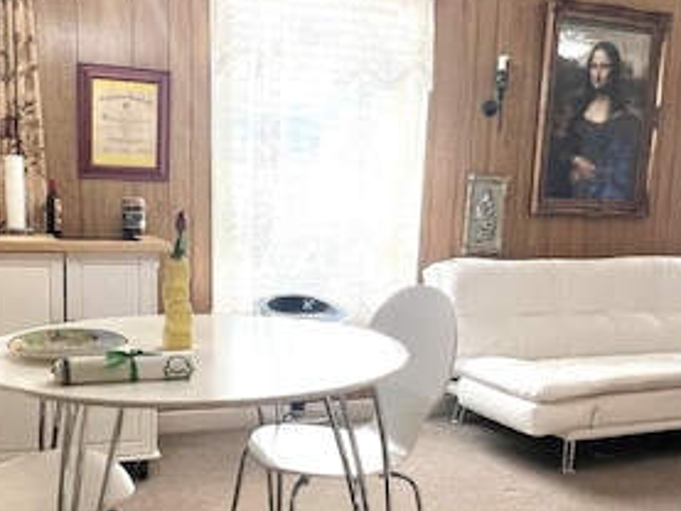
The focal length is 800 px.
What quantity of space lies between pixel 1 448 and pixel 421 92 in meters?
2.48

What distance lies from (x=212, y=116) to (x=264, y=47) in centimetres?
39

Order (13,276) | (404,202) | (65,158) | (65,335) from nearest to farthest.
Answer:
(65,335) < (13,276) < (65,158) < (404,202)

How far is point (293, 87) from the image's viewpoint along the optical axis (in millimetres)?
3718

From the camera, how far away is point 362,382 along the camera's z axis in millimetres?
1540

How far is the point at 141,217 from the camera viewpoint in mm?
3235

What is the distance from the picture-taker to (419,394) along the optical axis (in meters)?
2.05

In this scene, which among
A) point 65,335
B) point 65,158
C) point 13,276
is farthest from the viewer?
point 65,158

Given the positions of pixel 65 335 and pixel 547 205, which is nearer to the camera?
pixel 65 335

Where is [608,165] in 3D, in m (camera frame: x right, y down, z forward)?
(1.41, -0.46, 4.46)

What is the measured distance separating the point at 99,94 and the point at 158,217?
1.86 feet

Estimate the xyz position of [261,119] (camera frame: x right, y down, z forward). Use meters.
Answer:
(-0.36, -0.60, 3.66)

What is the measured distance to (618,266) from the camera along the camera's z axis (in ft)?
13.9

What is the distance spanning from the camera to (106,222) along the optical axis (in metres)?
3.42

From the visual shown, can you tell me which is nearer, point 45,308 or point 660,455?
point 45,308

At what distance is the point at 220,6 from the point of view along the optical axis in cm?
355

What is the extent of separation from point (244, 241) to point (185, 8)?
3.38 feet

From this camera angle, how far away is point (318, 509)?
2723 millimetres

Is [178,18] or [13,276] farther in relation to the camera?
[178,18]

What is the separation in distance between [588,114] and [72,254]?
9.24 feet

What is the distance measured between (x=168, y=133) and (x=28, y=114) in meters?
0.60

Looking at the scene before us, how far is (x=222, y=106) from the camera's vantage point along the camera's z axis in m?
3.58

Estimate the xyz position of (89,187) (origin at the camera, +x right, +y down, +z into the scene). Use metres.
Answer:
(-1.07, -0.28, 3.37)
